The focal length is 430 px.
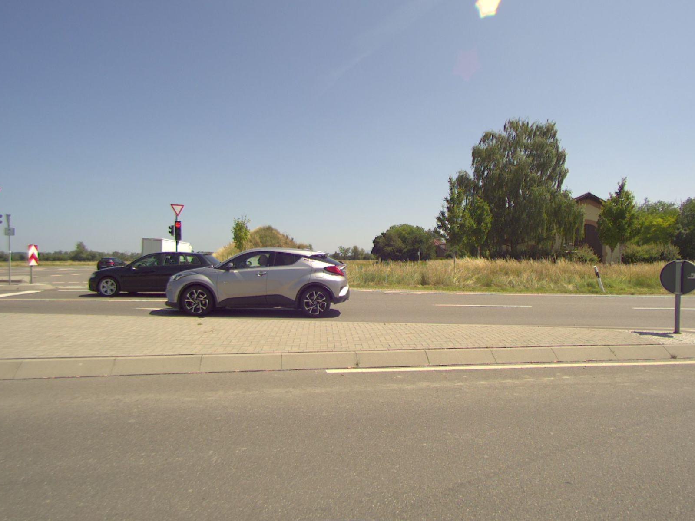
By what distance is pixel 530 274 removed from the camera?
20.9 metres

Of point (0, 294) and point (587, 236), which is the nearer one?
point (0, 294)

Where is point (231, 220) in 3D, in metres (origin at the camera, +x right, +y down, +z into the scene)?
(-10.50, -3.52, 39.10)

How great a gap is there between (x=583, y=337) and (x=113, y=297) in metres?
11.7

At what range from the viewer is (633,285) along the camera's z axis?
1891cm

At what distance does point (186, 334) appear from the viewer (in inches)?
249

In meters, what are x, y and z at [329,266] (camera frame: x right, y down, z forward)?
(-0.42, 0.13, 9.83)

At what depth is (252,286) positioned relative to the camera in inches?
377

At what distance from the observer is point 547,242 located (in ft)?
166

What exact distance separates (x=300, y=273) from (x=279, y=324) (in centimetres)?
256

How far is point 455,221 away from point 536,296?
11220mm

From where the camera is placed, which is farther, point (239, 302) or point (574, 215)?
point (574, 215)

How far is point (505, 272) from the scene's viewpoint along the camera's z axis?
23001 millimetres

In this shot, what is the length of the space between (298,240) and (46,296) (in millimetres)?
36023

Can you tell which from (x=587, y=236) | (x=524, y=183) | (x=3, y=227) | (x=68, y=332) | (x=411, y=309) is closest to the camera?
(x=68, y=332)

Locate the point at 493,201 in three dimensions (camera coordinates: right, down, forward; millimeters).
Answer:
(15852, -6172, 46143)

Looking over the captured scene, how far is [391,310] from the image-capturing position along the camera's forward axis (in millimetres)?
10499

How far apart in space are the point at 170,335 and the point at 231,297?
3384 millimetres

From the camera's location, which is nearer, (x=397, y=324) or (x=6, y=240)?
(x=397, y=324)

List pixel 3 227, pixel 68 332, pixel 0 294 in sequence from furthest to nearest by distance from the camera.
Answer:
pixel 3 227, pixel 0 294, pixel 68 332

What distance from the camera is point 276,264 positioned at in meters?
9.65

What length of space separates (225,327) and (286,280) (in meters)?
2.85

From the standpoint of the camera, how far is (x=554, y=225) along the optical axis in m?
45.7
